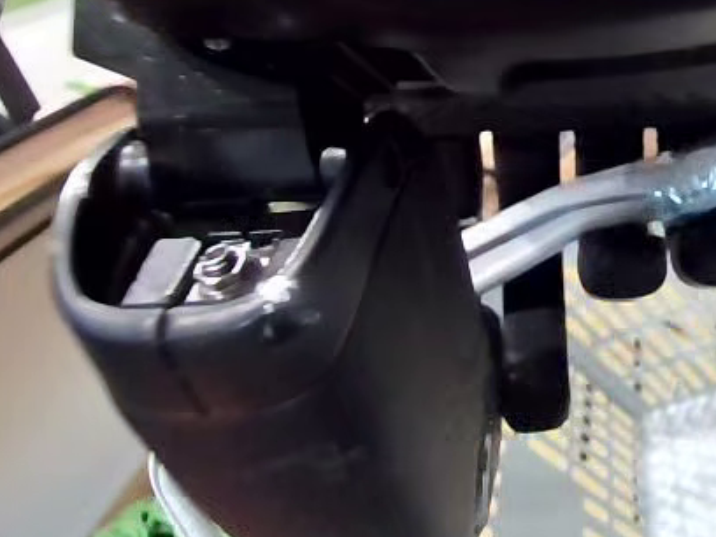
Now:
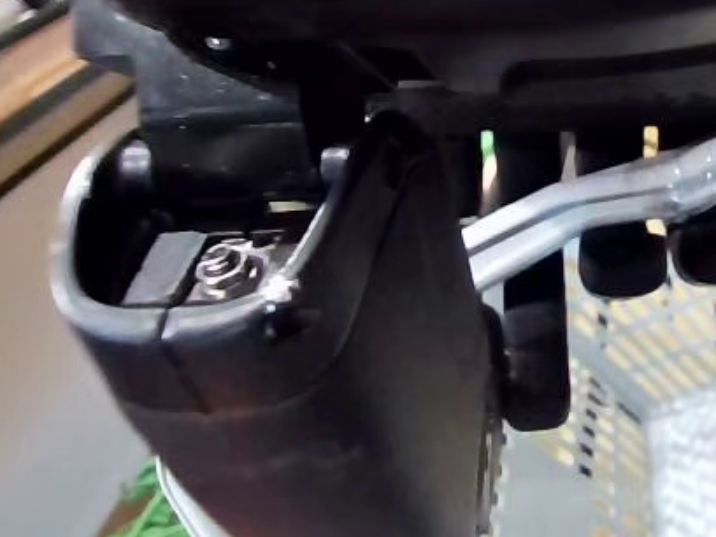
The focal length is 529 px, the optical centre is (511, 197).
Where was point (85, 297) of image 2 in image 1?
on the gripper
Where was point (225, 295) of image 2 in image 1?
on the gripper
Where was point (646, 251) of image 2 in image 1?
on the gripper
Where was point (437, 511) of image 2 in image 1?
on the gripper
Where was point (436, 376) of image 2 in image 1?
on the gripper
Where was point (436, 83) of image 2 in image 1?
on the gripper
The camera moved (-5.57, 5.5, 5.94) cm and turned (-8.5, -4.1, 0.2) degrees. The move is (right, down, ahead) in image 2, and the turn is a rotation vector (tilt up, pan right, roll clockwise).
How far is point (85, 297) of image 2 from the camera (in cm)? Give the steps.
In image 1: it moves with the camera, so can't triangulate
Estimated depth ≈ 5.2 cm
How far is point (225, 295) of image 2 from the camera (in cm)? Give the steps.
In image 1: it moves with the camera, so can't triangulate
Estimated depth ≈ 5.0 cm
